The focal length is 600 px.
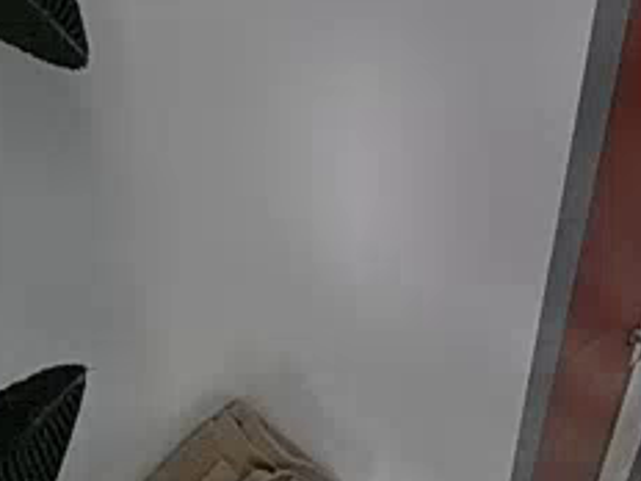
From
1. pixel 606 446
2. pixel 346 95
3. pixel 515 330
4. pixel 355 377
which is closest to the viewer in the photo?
pixel 346 95

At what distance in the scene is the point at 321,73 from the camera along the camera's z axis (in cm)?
27.1

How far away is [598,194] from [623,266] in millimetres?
647

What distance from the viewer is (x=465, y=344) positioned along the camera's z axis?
1.511 ft

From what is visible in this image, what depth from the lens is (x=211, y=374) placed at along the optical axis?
31.1 centimetres

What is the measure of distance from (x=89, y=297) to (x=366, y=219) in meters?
0.151

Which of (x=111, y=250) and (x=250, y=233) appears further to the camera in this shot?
(x=250, y=233)

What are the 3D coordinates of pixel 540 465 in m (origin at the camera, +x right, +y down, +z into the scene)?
(1.172, 1.201, 3.223)

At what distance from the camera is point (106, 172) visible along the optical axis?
0.230 metres

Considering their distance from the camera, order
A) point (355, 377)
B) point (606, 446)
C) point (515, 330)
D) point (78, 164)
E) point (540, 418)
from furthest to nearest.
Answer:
1. point (606, 446)
2. point (540, 418)
3. point (515, 330)
4. point (355, 377)
5. point (78, 164)

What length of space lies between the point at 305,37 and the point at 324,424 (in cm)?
24.8

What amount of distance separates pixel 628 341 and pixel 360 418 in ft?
10.803

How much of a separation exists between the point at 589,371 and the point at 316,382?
310.6cm

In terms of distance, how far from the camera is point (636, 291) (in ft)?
9.898

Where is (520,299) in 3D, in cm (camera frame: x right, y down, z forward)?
(16.1, 4.8, 48.3)

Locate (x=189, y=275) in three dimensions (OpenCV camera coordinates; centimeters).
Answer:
(-6.0, 1.6, 27.5)

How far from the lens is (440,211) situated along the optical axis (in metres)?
0.369

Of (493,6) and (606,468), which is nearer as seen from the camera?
(493,6)

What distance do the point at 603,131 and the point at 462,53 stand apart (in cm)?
204.2

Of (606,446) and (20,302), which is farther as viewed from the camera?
(606,446)

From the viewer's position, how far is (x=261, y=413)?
1.144 feet

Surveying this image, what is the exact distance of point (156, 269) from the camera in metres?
0.263

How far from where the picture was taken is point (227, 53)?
239 millimetres
